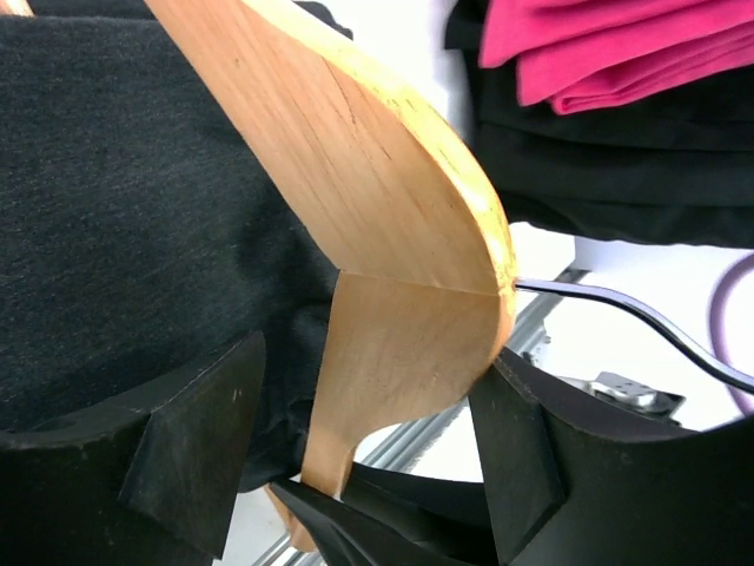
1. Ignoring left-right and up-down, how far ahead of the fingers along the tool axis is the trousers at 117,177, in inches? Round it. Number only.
2
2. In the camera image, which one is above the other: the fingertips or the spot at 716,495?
the fingertips
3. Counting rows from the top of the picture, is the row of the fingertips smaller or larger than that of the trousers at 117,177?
larger
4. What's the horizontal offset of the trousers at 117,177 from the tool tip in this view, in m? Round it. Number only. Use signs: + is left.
+0.09
